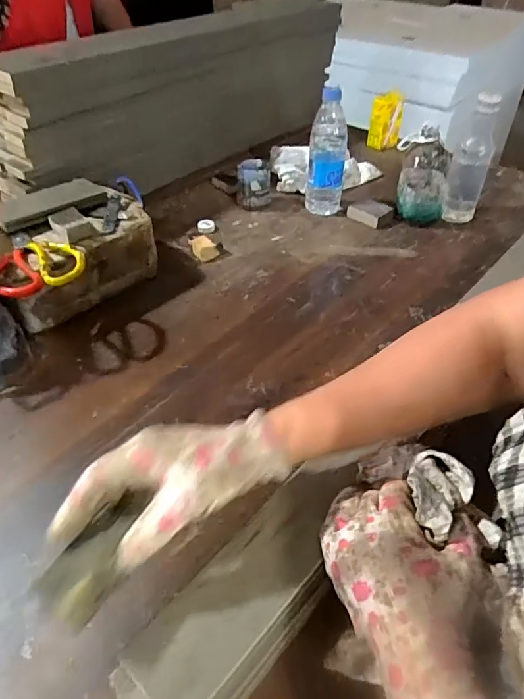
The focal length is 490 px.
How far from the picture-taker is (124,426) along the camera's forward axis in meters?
0.56

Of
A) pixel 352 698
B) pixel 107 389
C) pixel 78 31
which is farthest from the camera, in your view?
pixel 78 31

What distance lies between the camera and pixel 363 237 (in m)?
0.84

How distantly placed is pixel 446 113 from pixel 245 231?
1.12m

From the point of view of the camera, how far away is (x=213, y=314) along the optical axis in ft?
2.30

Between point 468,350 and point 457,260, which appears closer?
point 468,350

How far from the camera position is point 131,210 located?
0.71 metres

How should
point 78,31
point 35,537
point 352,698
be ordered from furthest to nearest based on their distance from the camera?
point 78,31 > point 35,537 > point 352,698

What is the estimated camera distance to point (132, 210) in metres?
0.71

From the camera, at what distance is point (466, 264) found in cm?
79.5

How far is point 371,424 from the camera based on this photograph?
0.35m

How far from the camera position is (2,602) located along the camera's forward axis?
16.51 inches

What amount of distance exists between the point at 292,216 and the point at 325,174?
3.78 inches

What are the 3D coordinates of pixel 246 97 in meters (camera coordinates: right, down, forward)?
(-0.037, -0.596, 1.156)

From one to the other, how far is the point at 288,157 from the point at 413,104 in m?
0.81

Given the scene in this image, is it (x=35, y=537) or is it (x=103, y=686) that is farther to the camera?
(x=35, y=537)

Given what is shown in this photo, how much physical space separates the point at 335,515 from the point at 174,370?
0.32m

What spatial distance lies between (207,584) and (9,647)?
186mm

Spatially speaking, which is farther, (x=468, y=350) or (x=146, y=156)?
(x=146, y=156)

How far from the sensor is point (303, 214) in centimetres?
91.2

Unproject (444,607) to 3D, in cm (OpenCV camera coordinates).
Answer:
(11.0, 15.6, 29.5)

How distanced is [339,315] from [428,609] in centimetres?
45.4

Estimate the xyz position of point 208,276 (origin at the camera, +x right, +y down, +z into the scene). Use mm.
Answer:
(-86, -117, 781)
